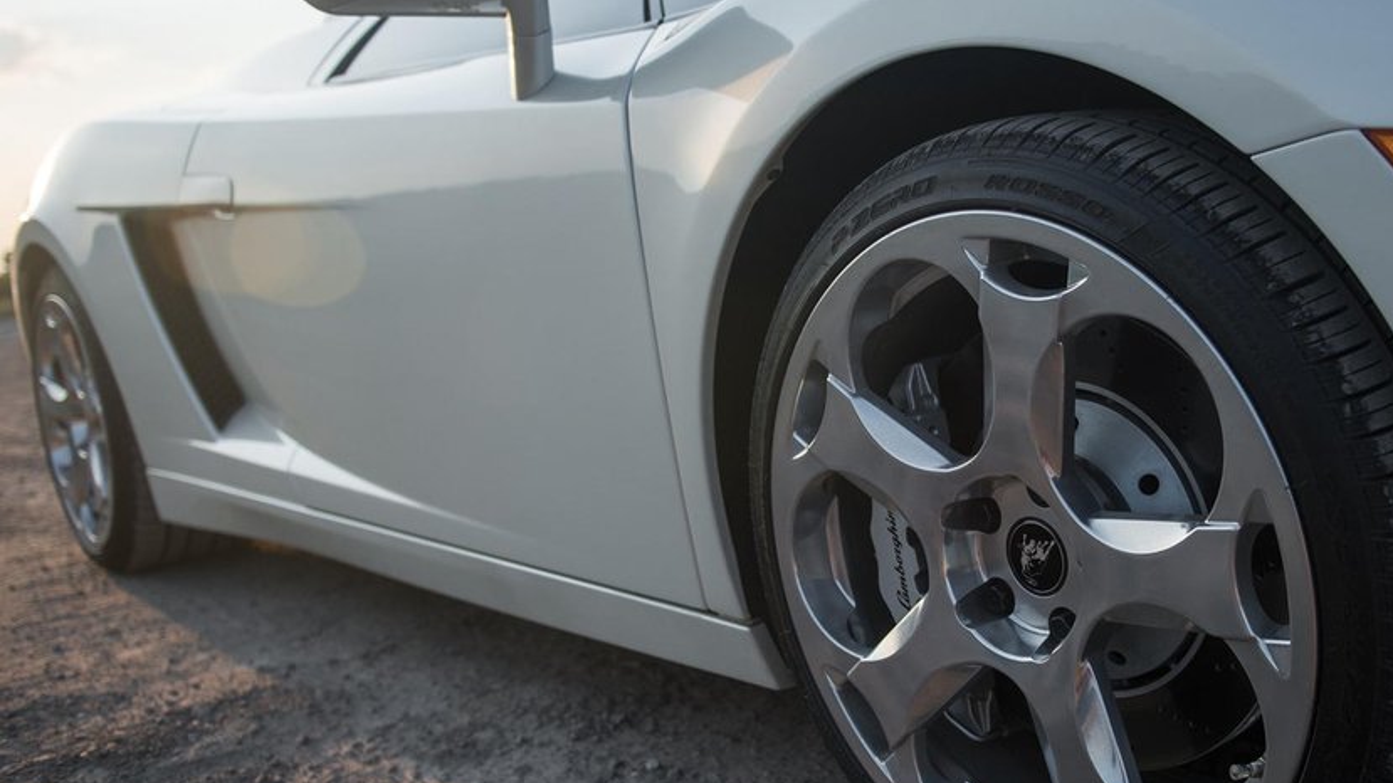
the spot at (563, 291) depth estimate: 6.6 ft
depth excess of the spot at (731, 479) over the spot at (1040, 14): 1.2 ft
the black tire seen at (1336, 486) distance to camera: 4.9 ft
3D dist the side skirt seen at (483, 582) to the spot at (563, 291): 1.5 ft
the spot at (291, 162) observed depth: 7.8 ft
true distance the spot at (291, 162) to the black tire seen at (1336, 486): 4.5 ft
